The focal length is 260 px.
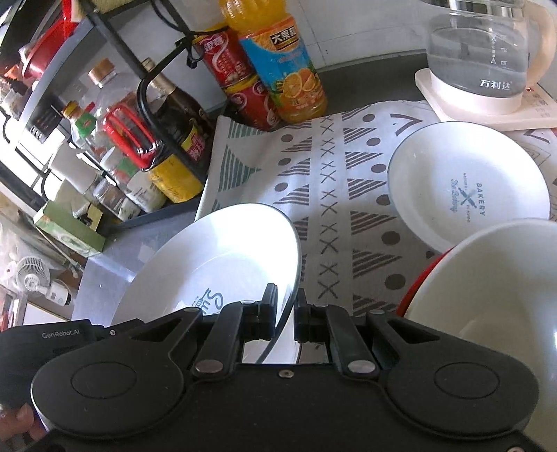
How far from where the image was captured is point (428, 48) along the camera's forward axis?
231 millimetres

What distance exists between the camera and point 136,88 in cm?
24.7

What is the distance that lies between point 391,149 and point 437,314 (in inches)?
8.87

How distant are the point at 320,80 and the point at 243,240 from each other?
32.0 centimetres

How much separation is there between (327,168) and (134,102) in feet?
0.827

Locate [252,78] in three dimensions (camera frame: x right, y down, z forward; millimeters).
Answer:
(-48, -220, 332)

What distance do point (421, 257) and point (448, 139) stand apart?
13.8 centimetres

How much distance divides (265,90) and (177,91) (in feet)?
0.439

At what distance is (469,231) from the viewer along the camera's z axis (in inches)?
7.63

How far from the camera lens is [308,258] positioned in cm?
24.8

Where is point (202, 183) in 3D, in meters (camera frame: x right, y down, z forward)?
(-0.104, -0.057, 0.312)

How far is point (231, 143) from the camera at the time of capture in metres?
0.346

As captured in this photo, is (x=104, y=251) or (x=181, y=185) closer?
(x=181, y=185)

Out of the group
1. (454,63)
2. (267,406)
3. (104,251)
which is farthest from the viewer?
(104,251)

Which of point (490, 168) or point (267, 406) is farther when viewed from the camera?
point (490, 168)

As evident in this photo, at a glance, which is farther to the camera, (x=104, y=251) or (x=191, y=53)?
(x=104, y=251)

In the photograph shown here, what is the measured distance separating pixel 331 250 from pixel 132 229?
1.243 ft

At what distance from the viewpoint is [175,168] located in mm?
302

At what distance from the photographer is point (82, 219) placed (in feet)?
1.444

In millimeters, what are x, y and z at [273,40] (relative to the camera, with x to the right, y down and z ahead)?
(-15, -229, 256)

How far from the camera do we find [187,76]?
0.346 meters

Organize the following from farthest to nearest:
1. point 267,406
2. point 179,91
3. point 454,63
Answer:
point 179,91 > point 454,63 > point 267,406

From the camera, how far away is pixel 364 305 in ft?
0.673
